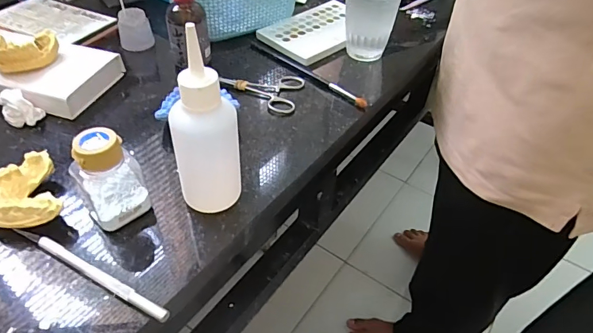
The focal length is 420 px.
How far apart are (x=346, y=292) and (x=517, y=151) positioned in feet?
2.765

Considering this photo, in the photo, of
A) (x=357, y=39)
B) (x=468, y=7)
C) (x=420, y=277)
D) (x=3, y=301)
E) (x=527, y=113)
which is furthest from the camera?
(x=420, y=277)

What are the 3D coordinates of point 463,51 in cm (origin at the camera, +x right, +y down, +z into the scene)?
(19.1, -13.2, 48.5)

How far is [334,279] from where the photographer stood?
1212 millimetres

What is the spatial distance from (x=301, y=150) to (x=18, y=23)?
16.41 inches

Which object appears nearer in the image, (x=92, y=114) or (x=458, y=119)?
(x=92, y=114)

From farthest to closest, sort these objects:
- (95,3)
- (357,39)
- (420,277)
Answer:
(420,277), (95,3), (357,39)

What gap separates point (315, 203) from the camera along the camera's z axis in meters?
0.479

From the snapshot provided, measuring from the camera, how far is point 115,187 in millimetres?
330

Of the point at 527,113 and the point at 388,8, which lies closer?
the point at 527,113

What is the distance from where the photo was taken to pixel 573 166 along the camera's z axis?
415 mm

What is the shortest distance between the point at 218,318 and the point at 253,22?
1.208 feet

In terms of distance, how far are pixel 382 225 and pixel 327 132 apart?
100.1 centimetres

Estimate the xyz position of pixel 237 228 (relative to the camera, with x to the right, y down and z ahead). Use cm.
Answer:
(-4.6, 4.9, 33.3)

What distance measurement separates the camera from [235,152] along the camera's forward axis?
1.063ft

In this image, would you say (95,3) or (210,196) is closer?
(210,196)

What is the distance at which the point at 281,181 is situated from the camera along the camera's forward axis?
1.223ft

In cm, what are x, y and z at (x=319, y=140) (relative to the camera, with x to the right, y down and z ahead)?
(2.2, -2.6, 41.6)

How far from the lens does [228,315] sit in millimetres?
419

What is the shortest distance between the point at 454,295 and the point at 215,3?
25.65 inches

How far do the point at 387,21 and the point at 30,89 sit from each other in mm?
394

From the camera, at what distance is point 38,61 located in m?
0.439

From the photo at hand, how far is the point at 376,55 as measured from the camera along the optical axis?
54.4cm
